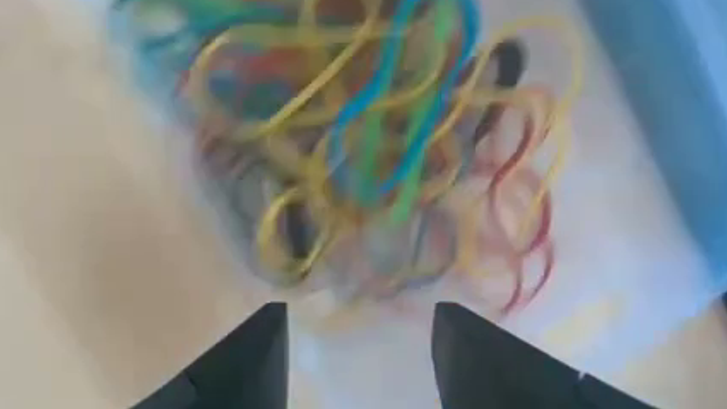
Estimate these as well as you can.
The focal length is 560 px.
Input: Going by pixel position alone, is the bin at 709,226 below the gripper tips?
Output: no
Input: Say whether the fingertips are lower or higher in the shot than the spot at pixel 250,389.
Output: higher
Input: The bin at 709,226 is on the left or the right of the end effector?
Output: right
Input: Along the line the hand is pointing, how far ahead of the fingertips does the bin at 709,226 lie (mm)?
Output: 139 mm
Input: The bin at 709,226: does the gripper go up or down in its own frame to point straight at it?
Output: down
